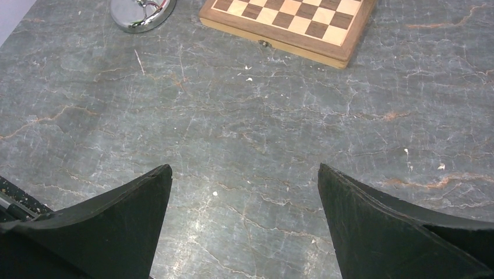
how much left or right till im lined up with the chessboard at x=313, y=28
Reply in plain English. It's 11.4 cm to the right.
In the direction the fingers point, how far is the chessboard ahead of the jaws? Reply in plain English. Still 32.9 cm.
